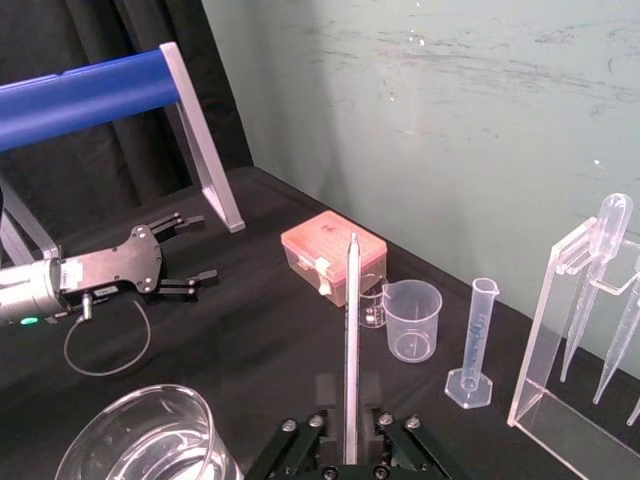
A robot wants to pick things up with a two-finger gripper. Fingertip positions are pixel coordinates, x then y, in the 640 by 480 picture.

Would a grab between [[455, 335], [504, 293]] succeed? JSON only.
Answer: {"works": true}

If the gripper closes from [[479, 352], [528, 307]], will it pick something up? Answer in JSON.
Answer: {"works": false, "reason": "slips"}

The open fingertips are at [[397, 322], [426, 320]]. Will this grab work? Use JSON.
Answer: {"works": false, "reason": "too_narrow"}

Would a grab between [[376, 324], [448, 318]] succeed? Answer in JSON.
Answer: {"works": true}

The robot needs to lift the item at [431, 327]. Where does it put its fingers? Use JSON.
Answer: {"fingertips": [[366, 323], [456, 313]]}

